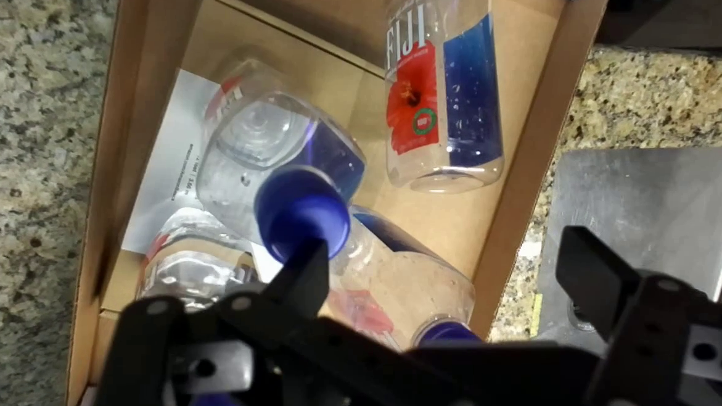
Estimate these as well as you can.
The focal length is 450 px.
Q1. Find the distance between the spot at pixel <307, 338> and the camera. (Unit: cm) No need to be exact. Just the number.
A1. 9

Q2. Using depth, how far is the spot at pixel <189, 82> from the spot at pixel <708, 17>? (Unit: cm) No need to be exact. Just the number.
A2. 176

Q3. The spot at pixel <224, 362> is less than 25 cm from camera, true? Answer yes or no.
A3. yes

